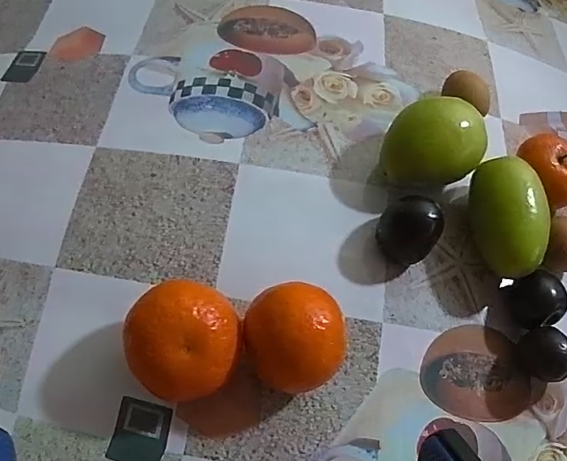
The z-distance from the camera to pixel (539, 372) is 0.169 m.
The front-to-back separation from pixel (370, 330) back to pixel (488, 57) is 0.080 m.
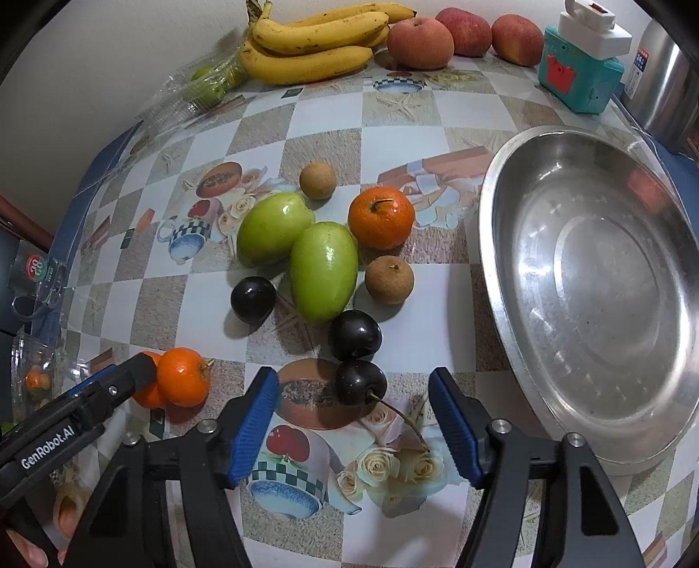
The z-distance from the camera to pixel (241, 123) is 0.248 m.
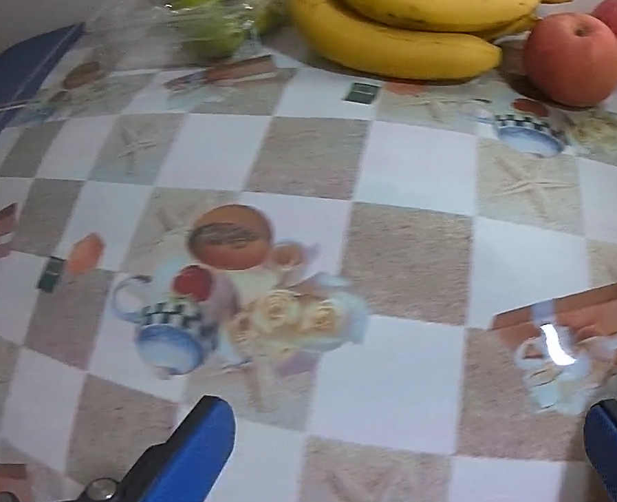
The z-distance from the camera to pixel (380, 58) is 0.266 m.
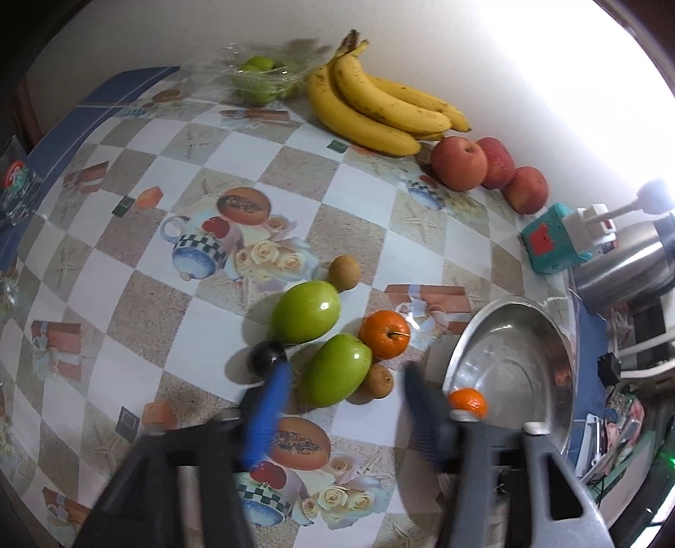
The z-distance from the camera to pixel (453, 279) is 0.245 m.
